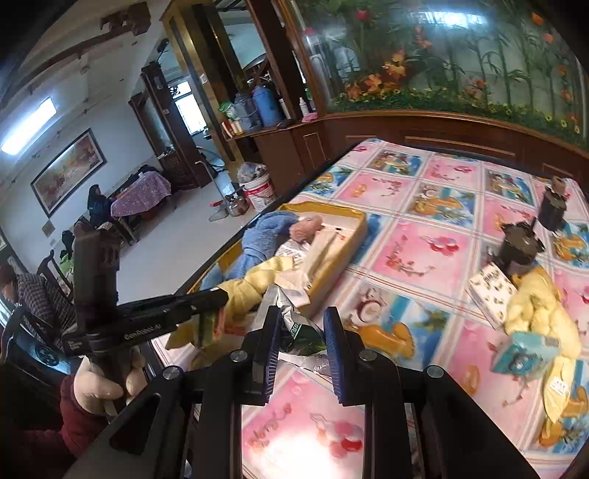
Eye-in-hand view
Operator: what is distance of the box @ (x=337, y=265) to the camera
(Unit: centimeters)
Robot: 29.3 centimeters or so.
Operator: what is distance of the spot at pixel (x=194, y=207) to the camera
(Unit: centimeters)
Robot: 288.3 centimeters or so.
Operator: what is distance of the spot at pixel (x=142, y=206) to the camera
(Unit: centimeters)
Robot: 281.5 centimeters or so.
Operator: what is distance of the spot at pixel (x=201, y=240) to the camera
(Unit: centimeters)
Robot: 212.7 centimeters or so.
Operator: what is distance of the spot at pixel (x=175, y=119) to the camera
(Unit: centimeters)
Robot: 270.4 centimeters or so.
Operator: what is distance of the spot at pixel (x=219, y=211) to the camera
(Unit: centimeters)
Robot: 241.6 centimeters or so.
